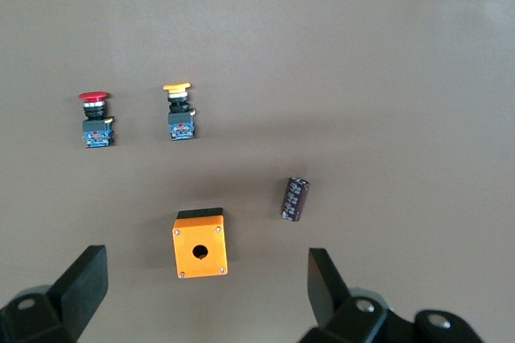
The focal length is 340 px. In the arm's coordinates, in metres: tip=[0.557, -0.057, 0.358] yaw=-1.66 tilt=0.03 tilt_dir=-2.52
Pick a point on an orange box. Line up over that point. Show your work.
Orange box: pixel (198, 231)
Going straight down, the gripper lands at: (219, 138)
Offset right in the image ≈ -0.029 m
Offset up in the image ≈ -0.124 m
Image right, in the arm's axes = (cos(yaw), sin(yaw)) = (cos(-1.66), sin(-1.66)) = (-0.089, -0.996)
Image up, in the arm's axes = (-sin(yaw), cos(yaw)) = (0.996, -0.089)
Move = offset right * image right + offset up * image up = -0.029 * (-0.089, -0.996) + (-0.124) * (0.996, -0.089) = (-0.121, 0.040) m
New position = tip + move = (0.557, -0.057) + (-0.121, 0.040) = (0.436, -0.017) m
Distance to move = sqrt((-0.121)^2 + 0.040^2) = 0.127 m
Already lined up (within 0.02 m)? 0.127 >= 0.02, so no
